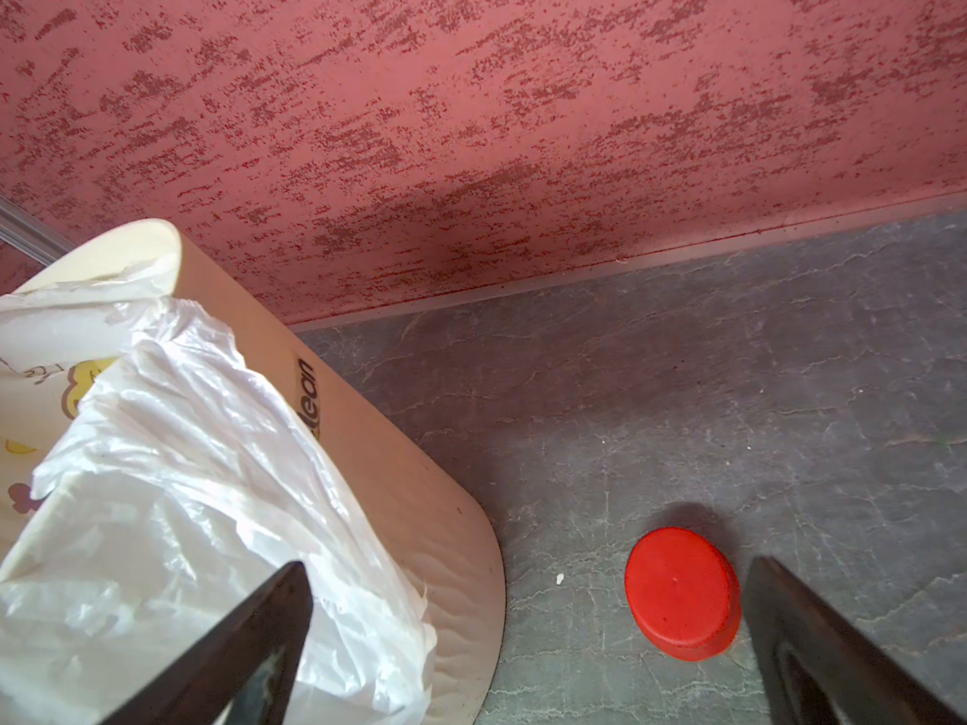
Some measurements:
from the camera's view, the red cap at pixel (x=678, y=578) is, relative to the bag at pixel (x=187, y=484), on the right.
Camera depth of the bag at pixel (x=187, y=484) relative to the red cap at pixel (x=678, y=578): closer.
